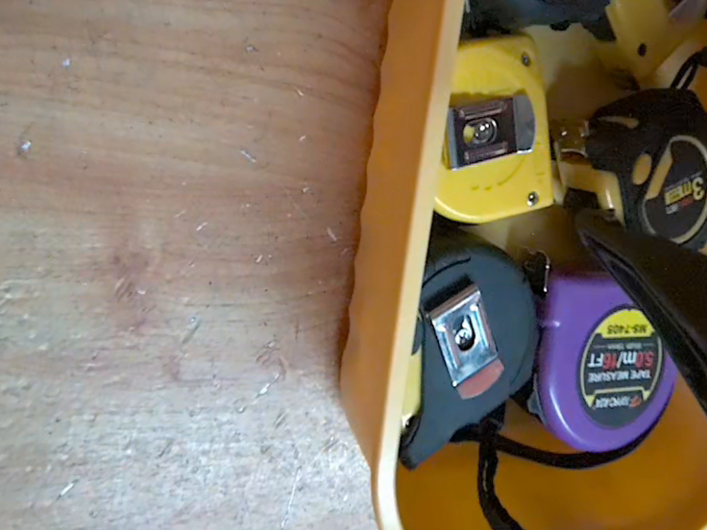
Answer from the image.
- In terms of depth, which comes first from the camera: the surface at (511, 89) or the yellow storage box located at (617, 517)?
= surface at (511, 89)
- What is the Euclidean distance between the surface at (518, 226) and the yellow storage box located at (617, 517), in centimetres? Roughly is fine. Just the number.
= 11
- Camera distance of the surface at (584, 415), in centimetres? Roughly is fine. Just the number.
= 24
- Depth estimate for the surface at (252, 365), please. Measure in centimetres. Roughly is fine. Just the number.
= 23
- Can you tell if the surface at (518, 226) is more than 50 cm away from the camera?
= no
